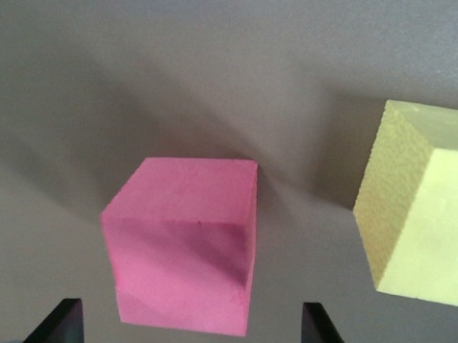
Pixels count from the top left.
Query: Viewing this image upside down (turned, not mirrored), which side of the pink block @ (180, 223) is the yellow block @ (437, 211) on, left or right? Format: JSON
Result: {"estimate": "left"}
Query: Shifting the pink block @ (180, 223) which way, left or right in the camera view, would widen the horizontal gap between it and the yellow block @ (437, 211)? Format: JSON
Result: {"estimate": "left"}
